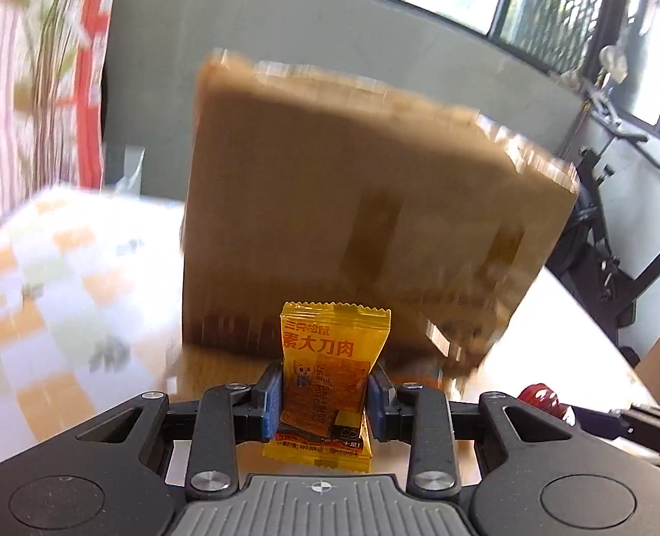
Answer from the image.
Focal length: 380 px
how much further back is point (x=12, y=258) compared to the yellow snack packet near (x=330, y=368)
~190 millimetres
how much further back is point (x=598, y=154) compared to point (x=134, y=193)
~357 millimetres
how much further back is point (x=127, y=121) compared to point (x=393, y=454)
~970 millimetres
